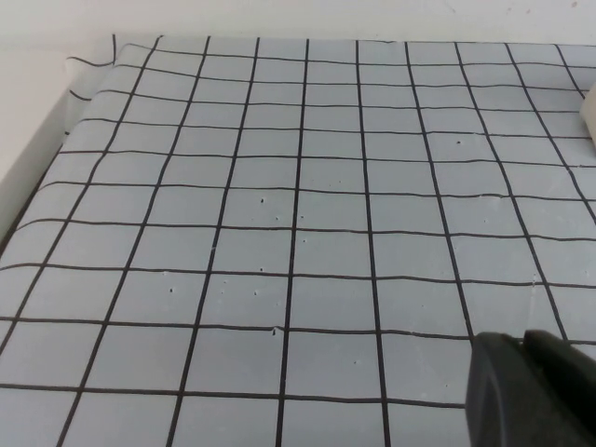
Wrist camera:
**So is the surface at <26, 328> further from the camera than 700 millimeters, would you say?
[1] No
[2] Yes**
[1] No

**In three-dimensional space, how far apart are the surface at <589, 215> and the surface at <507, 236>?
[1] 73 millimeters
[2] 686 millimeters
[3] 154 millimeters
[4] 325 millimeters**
[1] 73 millimeters

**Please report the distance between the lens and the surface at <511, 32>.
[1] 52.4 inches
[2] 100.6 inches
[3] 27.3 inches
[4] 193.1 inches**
[3] 27.3 inches

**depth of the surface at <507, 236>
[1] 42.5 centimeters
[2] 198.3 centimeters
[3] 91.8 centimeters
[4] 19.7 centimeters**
[1] 42.5 centimeters

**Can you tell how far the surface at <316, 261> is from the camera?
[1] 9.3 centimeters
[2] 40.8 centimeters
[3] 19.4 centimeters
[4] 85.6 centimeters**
[2] 40.8 centimeters

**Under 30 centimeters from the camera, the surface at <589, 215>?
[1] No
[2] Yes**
[1] No

